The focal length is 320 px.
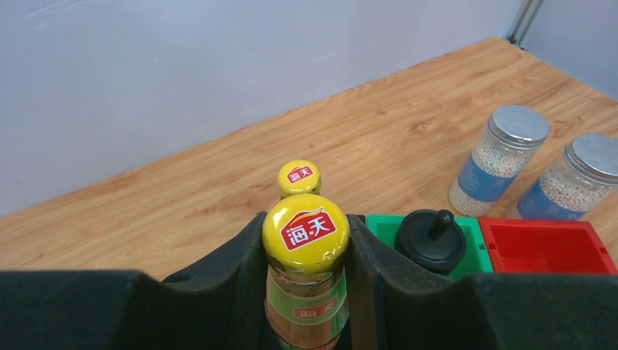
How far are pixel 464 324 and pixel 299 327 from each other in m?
0.108

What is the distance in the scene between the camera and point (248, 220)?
1.424ft

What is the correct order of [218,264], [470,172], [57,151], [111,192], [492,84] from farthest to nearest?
1. [492,84]
2. [111,192]
3. [57,151]
4. [470,172]
5. [218,264]

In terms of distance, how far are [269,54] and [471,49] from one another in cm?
48.1

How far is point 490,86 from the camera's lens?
2.006ft

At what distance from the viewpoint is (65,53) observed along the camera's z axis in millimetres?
350

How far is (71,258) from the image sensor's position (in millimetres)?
402

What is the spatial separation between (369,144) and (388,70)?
8.07 inches

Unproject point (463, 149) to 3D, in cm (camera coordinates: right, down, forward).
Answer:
(24.3, -4.7, 51.0)

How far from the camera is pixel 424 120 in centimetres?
55.3

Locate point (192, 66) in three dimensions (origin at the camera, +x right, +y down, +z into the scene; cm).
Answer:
(-16.9, -15.4, 43.2)

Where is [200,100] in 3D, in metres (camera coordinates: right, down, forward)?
(-0.172, -0.117, 0.472)

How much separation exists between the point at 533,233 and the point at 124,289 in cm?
40.7

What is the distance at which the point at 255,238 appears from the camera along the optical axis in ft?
0.356

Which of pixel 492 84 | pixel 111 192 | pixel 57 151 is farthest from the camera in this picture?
pixel 492 84

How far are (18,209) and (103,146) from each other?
0.155 metres

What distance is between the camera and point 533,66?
2.136ft

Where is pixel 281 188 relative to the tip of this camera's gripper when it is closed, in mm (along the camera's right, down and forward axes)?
(-23, -11, 82)

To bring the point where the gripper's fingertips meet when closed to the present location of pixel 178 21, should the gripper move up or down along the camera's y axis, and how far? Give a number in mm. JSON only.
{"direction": "up", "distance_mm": 212}

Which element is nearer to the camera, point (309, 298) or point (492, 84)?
point (309, 298)

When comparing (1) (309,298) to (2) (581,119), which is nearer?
(1) (309,298)

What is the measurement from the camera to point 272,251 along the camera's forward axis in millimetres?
110

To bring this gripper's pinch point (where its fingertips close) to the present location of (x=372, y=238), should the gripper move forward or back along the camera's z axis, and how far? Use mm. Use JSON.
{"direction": "back", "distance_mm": 39}

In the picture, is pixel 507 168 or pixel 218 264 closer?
pixel 218 264

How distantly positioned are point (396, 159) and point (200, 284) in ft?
1.509

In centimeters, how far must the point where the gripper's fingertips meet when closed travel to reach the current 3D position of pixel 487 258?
24.4

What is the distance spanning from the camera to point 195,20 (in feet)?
1.294
